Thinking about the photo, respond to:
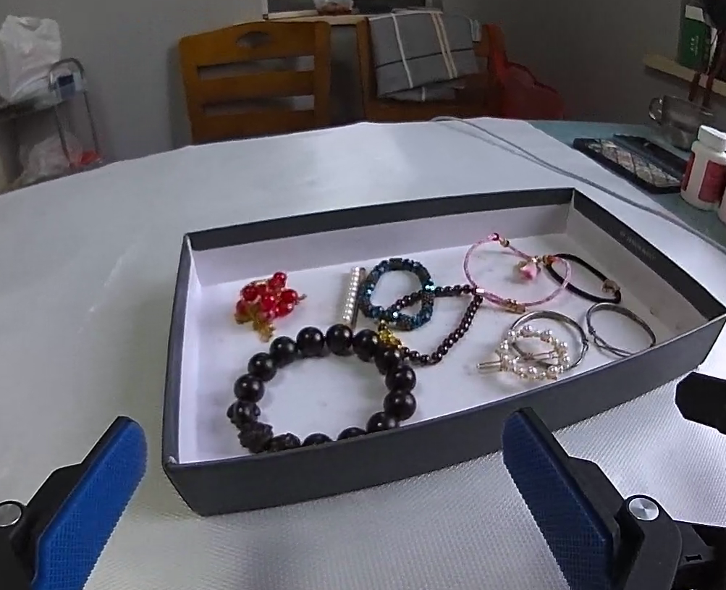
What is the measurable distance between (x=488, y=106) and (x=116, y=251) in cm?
111.0

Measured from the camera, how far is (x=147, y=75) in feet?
3.390

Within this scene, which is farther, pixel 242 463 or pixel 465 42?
pixel 465 42

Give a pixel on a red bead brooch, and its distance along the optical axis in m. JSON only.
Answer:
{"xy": [265, 299], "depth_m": 0.238}

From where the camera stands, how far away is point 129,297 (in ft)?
0.902

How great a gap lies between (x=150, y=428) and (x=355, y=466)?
0.107 meters

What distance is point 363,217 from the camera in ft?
0.945

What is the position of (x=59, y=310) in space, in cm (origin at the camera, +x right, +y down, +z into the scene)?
(-21.3, 1.2, 26.2)

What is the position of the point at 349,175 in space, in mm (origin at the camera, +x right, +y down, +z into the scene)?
(-13, -119, 435)

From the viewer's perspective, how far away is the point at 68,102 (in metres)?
0.890

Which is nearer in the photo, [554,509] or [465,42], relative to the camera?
[554,509]

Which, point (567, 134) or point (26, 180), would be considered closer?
point (567, 134)

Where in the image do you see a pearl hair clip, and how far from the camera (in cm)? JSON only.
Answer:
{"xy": [531, 355], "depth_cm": 22.6}

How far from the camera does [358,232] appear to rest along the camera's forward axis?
0.292 m

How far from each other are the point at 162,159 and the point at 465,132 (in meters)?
0.399

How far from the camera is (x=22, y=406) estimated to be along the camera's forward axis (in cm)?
19.2

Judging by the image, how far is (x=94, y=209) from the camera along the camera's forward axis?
1.297 feet

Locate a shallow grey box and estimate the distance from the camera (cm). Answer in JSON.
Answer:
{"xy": [478, 439], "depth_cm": 16.9}

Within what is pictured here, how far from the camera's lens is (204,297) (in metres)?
0.271

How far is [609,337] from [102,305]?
0.329m

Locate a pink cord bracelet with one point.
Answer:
(512, 271)

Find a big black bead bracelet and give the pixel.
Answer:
(327, 386)
